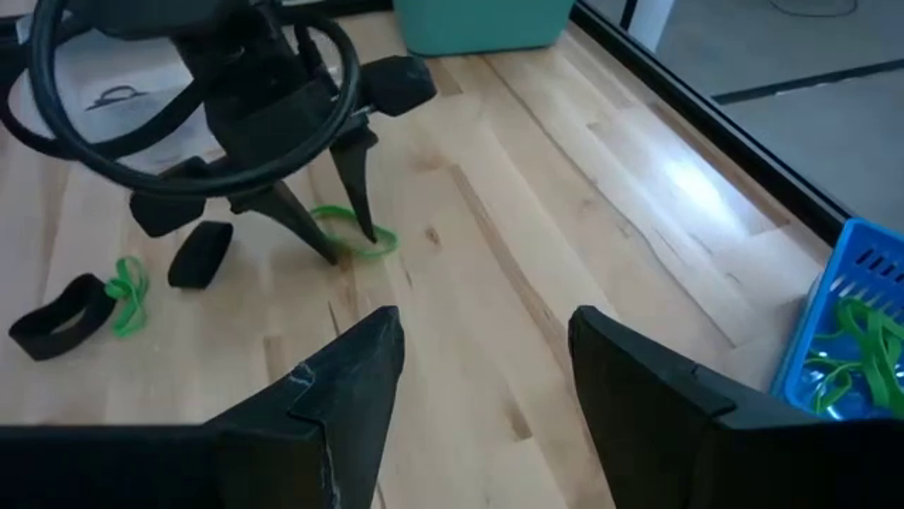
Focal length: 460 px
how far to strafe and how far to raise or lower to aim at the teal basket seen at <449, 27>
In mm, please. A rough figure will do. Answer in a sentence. Translate 12 mm to the left and 103 mm up.
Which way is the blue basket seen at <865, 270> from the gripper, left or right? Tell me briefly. Right.
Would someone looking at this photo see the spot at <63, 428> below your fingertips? Yes.
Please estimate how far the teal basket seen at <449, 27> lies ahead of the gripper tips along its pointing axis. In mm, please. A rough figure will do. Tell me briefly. 419 mm.
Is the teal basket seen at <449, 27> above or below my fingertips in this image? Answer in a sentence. The teal basket seen at <449, 27> appears above the fingertips in the image.
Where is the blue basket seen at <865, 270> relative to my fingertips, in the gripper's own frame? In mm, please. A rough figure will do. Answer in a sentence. Measured from the fingertips in the tool frame, the blue basket seen at <865, 270> lies 251 mm to the right, 58 mm down and 169 mm forward.
